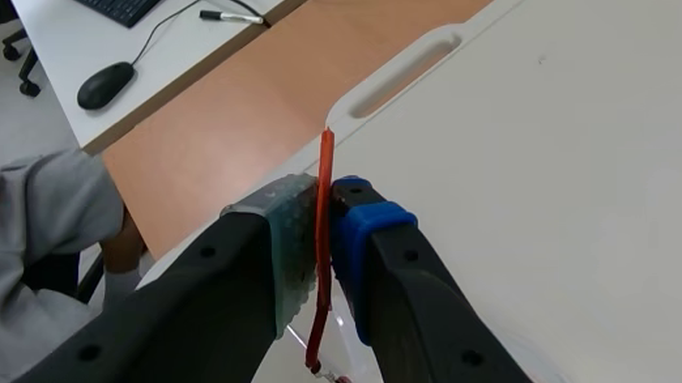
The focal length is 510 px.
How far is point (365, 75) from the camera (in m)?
0.714
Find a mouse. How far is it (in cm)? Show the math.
Location: (106, 84)
Endpoints: (82, 106), (126, 63)
Span in the image = √((126 - 82)² + (106 - 63)²) = 62 px
Actual span ≈ 10.1 cm
Depth = focal length × actual span / span in the image = 510 × 10.1 / 62 = 83.1 cm
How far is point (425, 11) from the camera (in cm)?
75.4
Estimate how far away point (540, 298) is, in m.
0.267
